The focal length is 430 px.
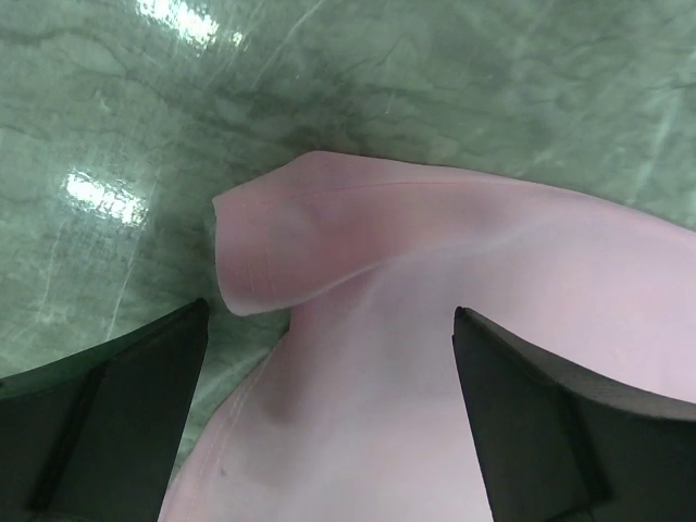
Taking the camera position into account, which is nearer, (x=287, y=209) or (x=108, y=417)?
(x=108, y=417)

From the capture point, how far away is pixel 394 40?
131mm

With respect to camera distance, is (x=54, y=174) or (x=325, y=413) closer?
(x=54, y=174)

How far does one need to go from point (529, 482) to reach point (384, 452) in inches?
4.42

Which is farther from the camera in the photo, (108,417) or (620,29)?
(620,29)

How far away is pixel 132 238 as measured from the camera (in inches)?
5.52

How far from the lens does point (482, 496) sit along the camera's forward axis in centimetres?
21.1

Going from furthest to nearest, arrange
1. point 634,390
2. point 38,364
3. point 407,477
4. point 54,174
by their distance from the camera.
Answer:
point 407,477 → point 38,364 → point 54,174 → point 634,390

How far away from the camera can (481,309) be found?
172 millimetres

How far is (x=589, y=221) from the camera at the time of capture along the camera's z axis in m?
0.167

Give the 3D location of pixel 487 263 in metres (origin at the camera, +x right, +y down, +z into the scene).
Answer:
(0.055, 0.000, 0.165)

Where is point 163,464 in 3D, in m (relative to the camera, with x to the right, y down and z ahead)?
(-0.050, 0.054, 0.114)

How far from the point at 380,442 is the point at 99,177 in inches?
5.91

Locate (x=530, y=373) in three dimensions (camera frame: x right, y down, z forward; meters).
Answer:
(0.038, 0.023, 0.087)

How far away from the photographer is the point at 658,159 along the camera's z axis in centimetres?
16.4

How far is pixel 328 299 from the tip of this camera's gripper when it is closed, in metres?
0.011

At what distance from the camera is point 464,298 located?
0.169 m

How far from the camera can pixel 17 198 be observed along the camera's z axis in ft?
0.425

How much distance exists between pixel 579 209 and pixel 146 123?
15.7 centimetres

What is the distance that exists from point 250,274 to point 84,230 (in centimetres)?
5.5

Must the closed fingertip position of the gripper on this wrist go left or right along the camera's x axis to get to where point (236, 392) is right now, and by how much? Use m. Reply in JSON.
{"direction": "left", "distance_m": 0.038}

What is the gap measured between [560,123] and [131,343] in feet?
0.506

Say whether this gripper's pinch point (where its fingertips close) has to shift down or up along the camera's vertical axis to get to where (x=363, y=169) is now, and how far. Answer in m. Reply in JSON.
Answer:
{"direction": "up", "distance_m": 0.050}

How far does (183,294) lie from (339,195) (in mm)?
66

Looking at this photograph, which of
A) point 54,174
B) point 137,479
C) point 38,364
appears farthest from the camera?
point 38,364

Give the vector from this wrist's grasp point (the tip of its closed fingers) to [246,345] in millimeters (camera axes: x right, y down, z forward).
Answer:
(-32, 13, 13)

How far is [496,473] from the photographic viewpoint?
0.106 m
